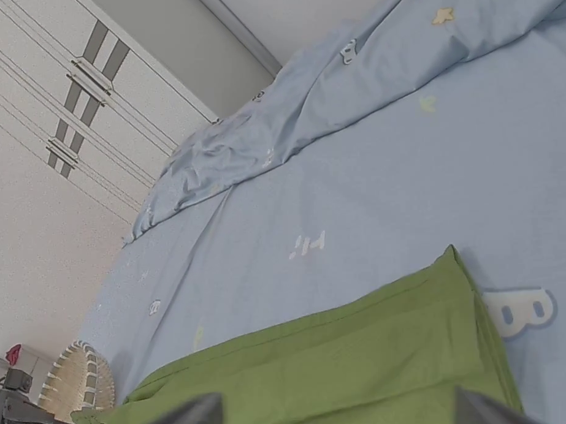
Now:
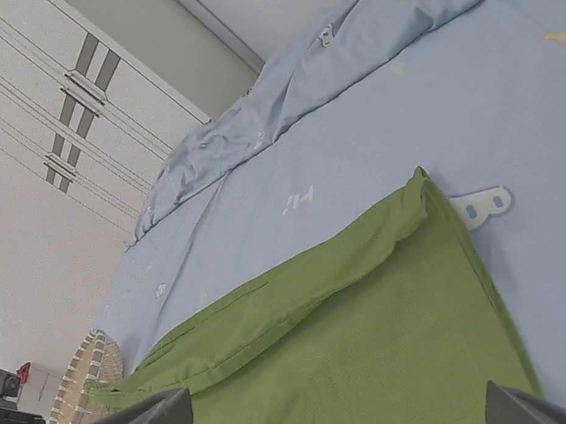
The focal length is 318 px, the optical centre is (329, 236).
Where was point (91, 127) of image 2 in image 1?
[96, 115]
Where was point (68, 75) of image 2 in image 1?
[75, 61]
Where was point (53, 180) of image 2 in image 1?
[54, 165]
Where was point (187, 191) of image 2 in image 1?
[189, 198]
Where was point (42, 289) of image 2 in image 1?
[37, 271]
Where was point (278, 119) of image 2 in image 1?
[290, 139]
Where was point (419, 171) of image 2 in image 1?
[450, 250]
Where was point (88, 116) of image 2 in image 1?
[93, 104]
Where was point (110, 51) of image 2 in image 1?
[119, 41]
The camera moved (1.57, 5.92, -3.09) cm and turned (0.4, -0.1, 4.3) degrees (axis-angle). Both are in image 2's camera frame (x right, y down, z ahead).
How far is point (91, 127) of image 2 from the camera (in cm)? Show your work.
Same point in image 1: (96, 115)
Lens distortion: too large to triangulate
Estimated depth ≈ 138.7 cm
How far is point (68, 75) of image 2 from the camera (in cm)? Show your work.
Same point in image 1: (75, 61)
Lens distortion: too large to triangulate
Estimated depth ≈ 111.5 cm
